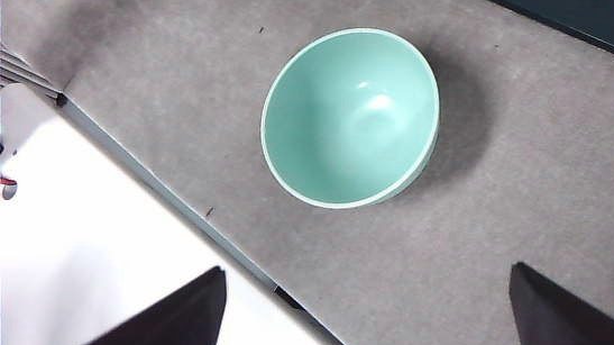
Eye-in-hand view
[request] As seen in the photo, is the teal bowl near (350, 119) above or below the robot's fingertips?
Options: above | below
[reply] above
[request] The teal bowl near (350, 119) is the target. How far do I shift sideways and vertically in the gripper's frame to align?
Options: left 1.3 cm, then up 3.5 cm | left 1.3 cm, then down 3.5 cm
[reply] left 1.3 cm, then down 3.5 cm
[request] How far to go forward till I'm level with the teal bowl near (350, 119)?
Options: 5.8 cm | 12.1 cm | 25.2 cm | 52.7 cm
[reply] 25.2 cm
